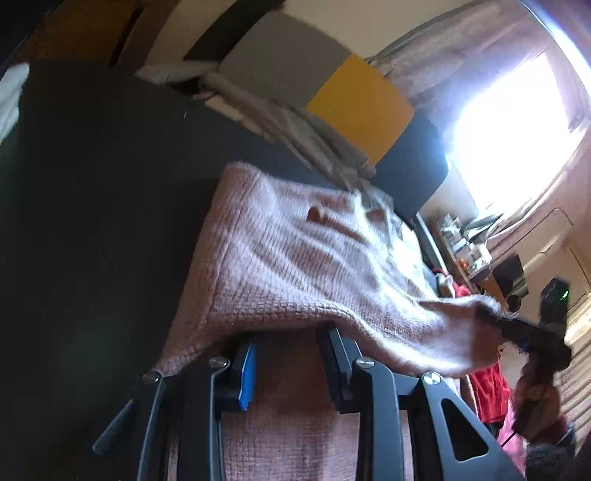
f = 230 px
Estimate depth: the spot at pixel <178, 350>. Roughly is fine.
0.09 meters

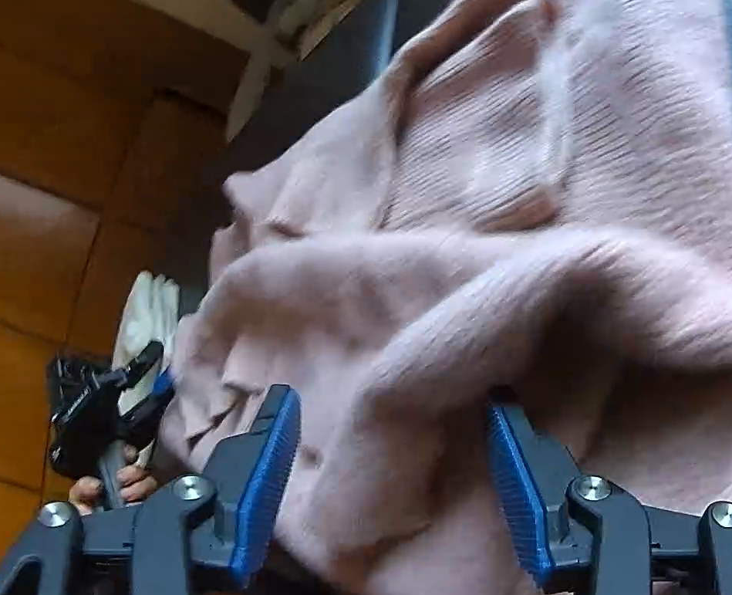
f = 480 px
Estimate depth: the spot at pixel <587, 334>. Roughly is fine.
0.11 meters

